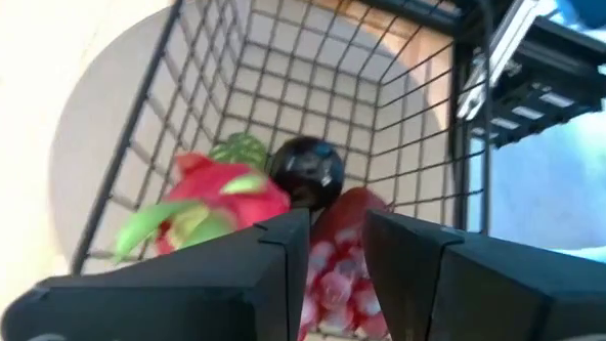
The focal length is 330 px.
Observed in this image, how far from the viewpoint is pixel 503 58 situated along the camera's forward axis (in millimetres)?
365

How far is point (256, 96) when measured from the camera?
336 millimetres

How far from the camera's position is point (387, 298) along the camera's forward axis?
0.09 meters

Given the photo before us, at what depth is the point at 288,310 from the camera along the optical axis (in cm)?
6.5

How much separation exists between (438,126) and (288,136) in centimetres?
18.3

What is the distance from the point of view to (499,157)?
4.908 feet

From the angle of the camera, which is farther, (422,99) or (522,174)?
(522,174)

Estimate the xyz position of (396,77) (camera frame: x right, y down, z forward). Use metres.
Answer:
(0.102, -0.101, 0.360)

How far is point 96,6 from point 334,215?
11.94 inches

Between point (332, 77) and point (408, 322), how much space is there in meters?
0.32

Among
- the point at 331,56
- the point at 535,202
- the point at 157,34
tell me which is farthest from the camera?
the point at 535,202

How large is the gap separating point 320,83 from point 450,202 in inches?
7.51

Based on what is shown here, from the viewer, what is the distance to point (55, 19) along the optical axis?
0.30 metres

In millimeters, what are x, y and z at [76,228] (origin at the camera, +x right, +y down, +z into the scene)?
(-179, 46, 259)

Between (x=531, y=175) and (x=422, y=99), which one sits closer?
(x=422, y=99)

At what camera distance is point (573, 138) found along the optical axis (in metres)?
1.66

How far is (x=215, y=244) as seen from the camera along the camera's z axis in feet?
0.21

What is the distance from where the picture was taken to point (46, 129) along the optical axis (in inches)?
10.86

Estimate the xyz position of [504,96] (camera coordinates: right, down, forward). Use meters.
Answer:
(0.296, -0.109, 0.484)

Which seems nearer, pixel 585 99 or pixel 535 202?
pixel 585 99

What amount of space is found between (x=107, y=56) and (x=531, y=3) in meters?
0.42

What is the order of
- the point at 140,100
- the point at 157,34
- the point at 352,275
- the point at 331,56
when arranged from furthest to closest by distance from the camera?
the point at 331,56, the point at 157,34, the point at 352,275, the point at 140,100

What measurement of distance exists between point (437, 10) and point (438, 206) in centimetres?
24.4
